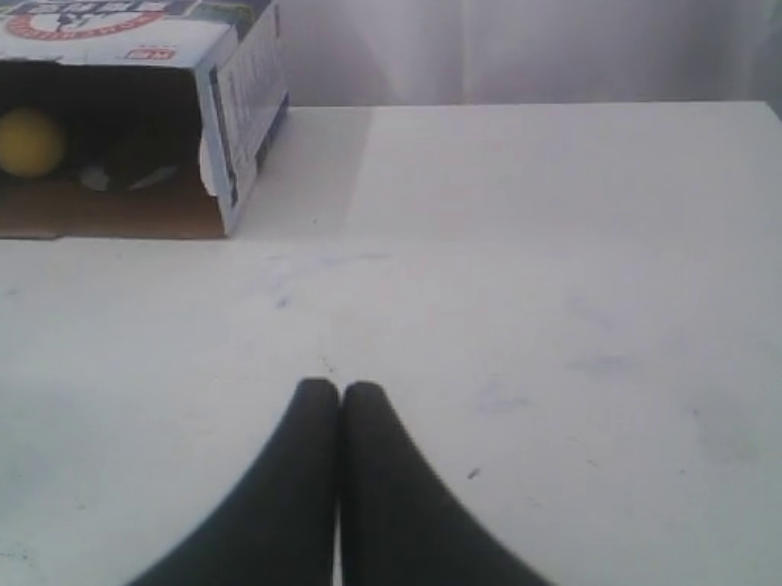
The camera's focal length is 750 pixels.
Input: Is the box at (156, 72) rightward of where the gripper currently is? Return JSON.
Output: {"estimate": false}
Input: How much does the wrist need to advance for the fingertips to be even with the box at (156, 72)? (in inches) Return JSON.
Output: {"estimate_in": 15.2}
